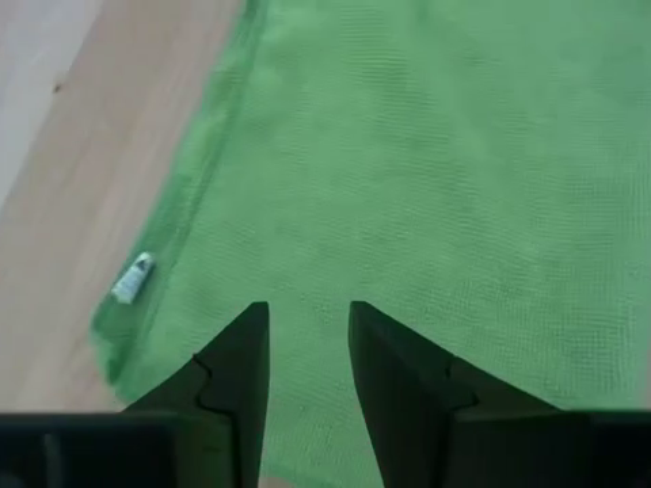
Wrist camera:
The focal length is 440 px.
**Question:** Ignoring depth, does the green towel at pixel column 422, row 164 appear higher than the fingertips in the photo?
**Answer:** yes

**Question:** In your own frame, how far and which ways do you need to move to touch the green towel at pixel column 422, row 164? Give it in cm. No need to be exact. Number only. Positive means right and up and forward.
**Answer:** [6, 2, 10]

